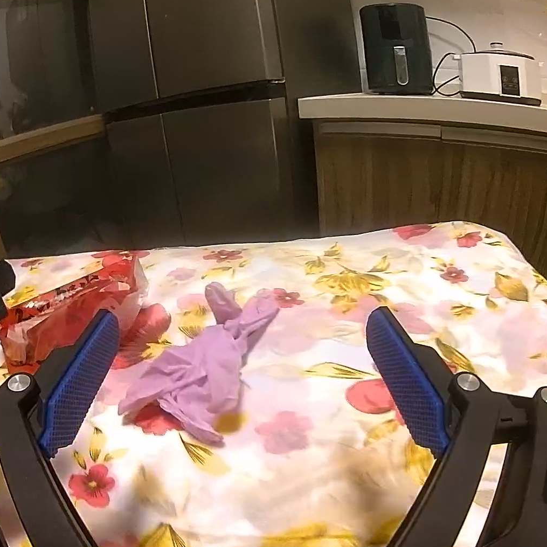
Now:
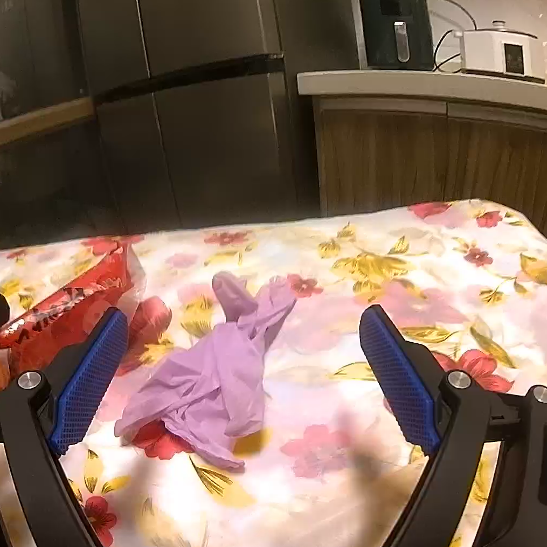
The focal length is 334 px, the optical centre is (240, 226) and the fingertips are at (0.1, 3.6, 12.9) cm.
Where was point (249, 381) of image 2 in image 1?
[229, 369]
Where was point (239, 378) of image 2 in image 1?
[221, 367]
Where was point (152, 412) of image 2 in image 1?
[150, 393]
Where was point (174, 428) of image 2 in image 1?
[168, 407]
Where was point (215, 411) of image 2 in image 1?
[202, 395]
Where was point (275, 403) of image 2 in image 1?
[252, 392]
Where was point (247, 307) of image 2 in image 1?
[233, 312]
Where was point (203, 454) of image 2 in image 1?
[190, 429]
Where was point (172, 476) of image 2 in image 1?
[164, 448]
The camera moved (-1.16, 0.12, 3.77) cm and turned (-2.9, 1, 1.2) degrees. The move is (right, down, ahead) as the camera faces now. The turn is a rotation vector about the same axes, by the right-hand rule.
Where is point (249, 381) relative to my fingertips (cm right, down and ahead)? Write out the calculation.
In image 1: (229, 369)
Lens distortion: noticeable, but triangulation still works here
Corrected for the turn = (229, 369) rotated by (2.9, -1, -1.2) degrees = (226, 350)
Disparity in y = 350 − 381 = -31 px
Pixels from centre = 350 − 226 = 124 px
Depth = (focal length × move down − pixels from centre × move ahead) / disparity = (334 × 0.12 − 124 × 3.77) / (-31) = (40.08 − 467.48) / (-31) = -427.4 / (-31) = 13.8 cm
Right of the camera ≈ 0.4 cm
Down from the camera ≈ 7.0 cm
Offset = (right, down, depth) − fingertips = (0.4, 7.0, 13.8) − (0.1, 3.6, 12.9) = (0.3, 3.4, 0.9) cm
Would closing now pinch that exact spot? no
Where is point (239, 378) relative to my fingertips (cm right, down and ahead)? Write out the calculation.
In image 1: (221, 367)
Lens distortion: noticeable, but triangulation still works here
Corrected for the turn = (221, 367) rotated by (2.9, -1, -1.2) degrees = (218, 348)
Disparity in y = 348 − 378 = -30 px
Pixels from centre = 348 − 226 = 122 px
Depth = (focal length × move down − pixels from centre × move ahead) / disparity = (334 × 0.12 − 122 × 3.77) / (-30) = (40.08 − 459.94) / (-30) = -419.86 / (-30) = 14.0 cm
Right of the camera ≈ -0.1 cm
Down from the camera ≈ 6.9 cm
Offset = (right, down, depth) − fingertips = (-0.1, 6.9, 14.0) − (0.1, 3.6, 12.9) = (-0.2, 3.3, 1.1) cm
Would closing now pinch that exact spot? no
